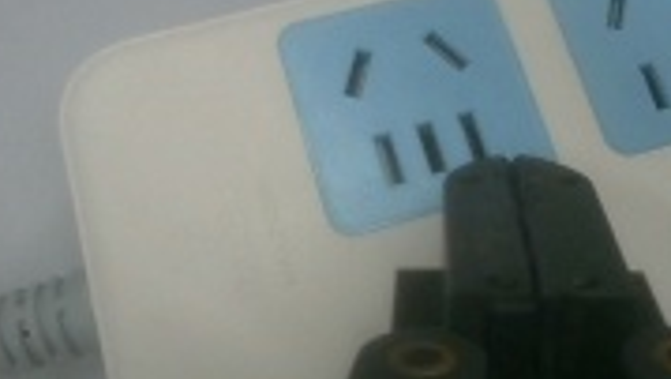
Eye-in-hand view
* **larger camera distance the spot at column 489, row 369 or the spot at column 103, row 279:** The spot at column 103, row 279.
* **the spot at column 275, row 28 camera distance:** 126 mm.
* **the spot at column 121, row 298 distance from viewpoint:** 114 mm.
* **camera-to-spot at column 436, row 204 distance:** 115 mm.
